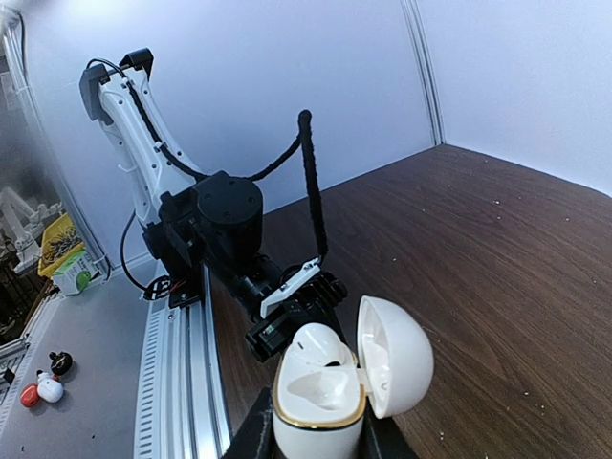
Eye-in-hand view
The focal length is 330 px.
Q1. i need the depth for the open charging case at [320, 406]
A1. 6.7 centimeters or so.

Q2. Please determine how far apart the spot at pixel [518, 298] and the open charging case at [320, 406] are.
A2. Close to 36.6 centimeters.

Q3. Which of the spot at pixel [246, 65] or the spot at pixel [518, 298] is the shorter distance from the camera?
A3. The spot at pixel [518, 298] is the nearer one.

